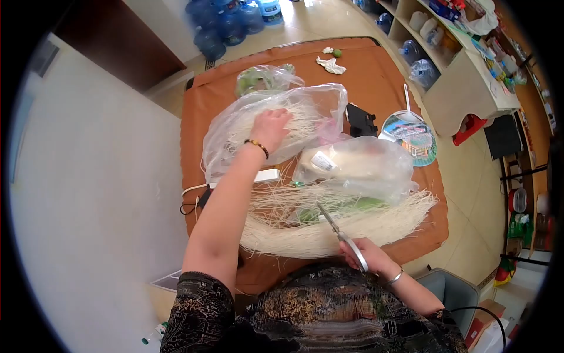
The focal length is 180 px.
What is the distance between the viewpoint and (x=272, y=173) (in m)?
0.54

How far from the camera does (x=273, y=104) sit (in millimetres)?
437

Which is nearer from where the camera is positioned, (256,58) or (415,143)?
(415,143)

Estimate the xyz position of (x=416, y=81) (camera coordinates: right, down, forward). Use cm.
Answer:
(116.7, -85.7, 112.7)

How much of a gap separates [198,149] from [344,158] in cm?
48.5

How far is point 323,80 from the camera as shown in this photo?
615 mm

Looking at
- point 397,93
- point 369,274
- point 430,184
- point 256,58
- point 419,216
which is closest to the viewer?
point 369,274

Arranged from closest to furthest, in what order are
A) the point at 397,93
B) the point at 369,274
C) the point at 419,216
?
the point at 369,274 < the point at 419,216 < the point at 397,93

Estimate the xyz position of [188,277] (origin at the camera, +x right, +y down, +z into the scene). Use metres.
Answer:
(-0.136, 0.139, 0.197)

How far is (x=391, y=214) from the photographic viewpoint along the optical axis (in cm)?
42.3

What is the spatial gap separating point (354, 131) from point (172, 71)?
2.59m

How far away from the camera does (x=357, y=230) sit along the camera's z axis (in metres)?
0.43

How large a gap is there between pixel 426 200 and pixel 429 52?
1325 mm

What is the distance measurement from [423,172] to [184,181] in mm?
871

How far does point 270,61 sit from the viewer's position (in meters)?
0.64

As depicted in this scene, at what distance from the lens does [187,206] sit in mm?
608

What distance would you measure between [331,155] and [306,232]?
0.21 metres

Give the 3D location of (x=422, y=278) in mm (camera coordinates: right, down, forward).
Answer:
(1004, 739, 889)

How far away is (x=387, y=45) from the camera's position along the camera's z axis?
1334 mm

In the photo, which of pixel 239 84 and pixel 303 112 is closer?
pixel 303 112

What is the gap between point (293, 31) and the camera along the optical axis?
170.6 centimetres

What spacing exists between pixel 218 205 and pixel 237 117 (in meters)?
0.25

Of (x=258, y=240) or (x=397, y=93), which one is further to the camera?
(x=397, y=93)
